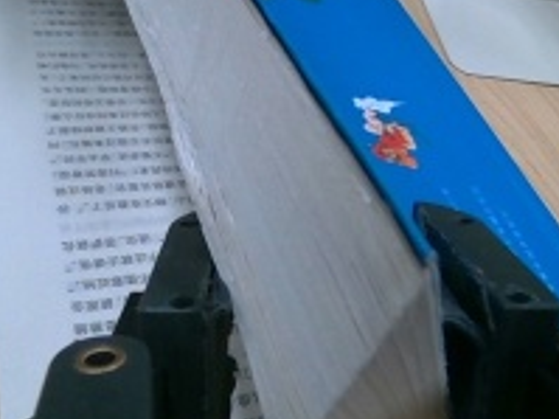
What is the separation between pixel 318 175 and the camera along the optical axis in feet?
0.292

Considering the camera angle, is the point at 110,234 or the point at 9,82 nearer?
the point at 110,234

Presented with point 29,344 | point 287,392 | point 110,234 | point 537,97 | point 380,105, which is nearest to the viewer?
point 287,392

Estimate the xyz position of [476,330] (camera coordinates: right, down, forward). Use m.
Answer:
(0.025, 0.016, 0.079)

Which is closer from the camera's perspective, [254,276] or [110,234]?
[254,276]

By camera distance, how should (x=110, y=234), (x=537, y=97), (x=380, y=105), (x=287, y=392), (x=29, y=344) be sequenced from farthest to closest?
(x=537, y=97) > (x=380, y=105) > (x=110, y=234) > (x=29, y=344) > (x=287, y=392)

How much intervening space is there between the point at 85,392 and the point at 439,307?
4.6 cm

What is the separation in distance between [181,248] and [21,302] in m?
0.095

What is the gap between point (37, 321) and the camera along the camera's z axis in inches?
6.45

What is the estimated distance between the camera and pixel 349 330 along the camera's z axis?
8.2 cm

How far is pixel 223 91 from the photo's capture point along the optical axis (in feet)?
0.331

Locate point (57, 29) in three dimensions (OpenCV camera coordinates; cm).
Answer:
(-9.0, -7.3, 24.5)

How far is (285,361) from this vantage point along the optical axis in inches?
3.36

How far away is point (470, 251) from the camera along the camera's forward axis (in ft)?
0.287

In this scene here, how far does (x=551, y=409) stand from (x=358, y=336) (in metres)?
0.024

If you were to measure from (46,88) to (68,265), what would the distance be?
3.14 inches

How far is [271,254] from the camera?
0.089 m

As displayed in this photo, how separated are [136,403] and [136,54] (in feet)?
0.685

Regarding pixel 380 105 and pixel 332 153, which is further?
pixel 380 105

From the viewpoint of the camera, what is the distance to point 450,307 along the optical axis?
3.33 inches

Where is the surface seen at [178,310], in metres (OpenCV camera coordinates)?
(-0.012, 0.012, 0.073)

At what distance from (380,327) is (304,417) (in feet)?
0.054

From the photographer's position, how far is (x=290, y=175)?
0.297 feet
